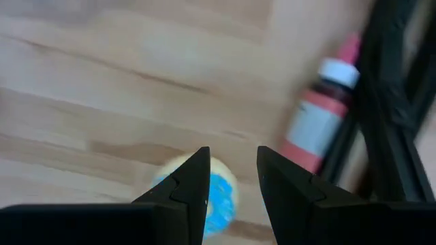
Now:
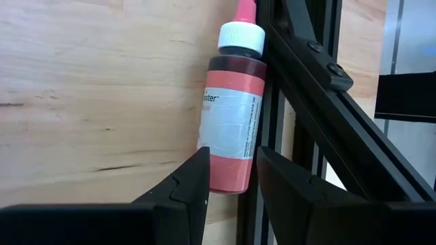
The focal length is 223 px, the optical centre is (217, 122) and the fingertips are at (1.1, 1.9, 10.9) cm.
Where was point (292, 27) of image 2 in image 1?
[380, 73]
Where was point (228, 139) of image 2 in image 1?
[306, 137]
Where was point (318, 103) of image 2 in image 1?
[377, 131]
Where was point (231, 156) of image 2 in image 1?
[305, 148]
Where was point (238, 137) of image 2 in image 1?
[314, 138]
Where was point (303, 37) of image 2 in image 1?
[388, 79]
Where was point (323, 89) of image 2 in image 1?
[385, 123]
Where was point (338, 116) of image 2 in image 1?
[385, 144]
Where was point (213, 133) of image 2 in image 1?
[298, 131]
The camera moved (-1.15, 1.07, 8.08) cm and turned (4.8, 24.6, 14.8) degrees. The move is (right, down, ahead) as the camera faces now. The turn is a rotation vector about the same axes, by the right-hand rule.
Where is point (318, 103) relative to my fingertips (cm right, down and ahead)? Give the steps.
Match in image 1: (377, 131)
Lens distortion: small
With the camera's turn undone = (377, 131) rotated by (-4.8, -24.6, -14.8) degrees = (261, 124)
Parallax in x = 261 - 318 = -57 px
Pixels from centre = 261 - 217 = 44 px
Depth = (focal length × move right - pixels from centre × move ahead) / parallax = (223 × (-1.15) - 44 × 8.08) / (-57) = (-256.45 - 355.52) / (-57) = -611.97 / (-57) = 10.7 cm
Right of the camera = (x - centre x) × depth / focal length = (318 - 217) × 10.7 / 223 = 4.8 cm
Down from the camera = (y - centre y) × depth / focal length = (103 - 122) × 10.7 / 223 = -0.9 cm
From the fingertips = (right, down, depth) - fingertips = (4.8, -0.9, 10.7) - (1.1, 1.9, 10.9) = (3.7, -2.8, -0.2) cm
Is that point where the fingertips would close? no
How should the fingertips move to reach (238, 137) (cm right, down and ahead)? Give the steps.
Match in image 1: (314, 138)
Lens distortion: small
With the camera's turn undone = (314, 138) rotated by (-4.8, -24.6, -14.8) degrees = (217, 143)
Parallax in x = 217 - 238 = -21 px
Pixels from centre = 217 - 217 = 0 px
Depth = (focal length × move right - pixels from centre × move ahead) / parallax = (223 × (-1.15) - 0 × 8.08) / (-21) = (-256.45 - 0) / (-21) = -256.45 / (-21) = 12.2 cm
Right of the camera = (x - centre x) × depth / focal length = (238 - 217) × 12.2 / 223 = 1.1 cm
Down from the camera = (y - centre y) × depth / focal length = (137 - 122) × 12.2 / 223 = 0.8 cm
From the fingertips = (right, down, depth) - fingertips = (1.1, 0.8, 12.2) - (1.1, 1.9, 10.9) = (0.0, -1.1, 1.3) cm
Is that point where the fingertips would close? no
